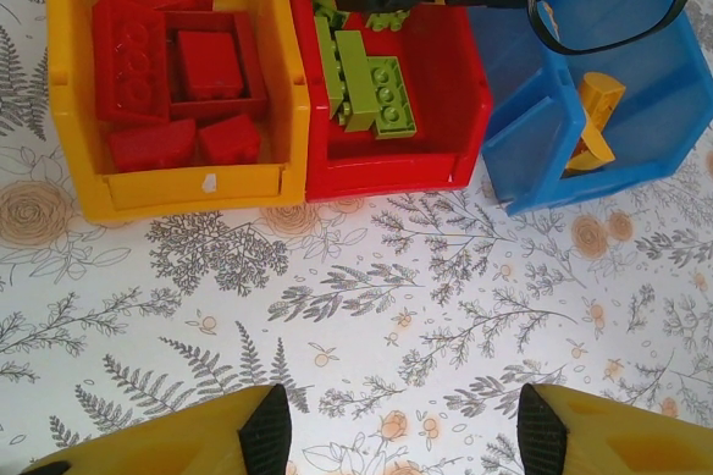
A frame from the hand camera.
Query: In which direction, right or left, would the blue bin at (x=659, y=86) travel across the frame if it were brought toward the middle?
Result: Left
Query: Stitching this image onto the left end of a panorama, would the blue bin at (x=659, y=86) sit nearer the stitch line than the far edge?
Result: Yes
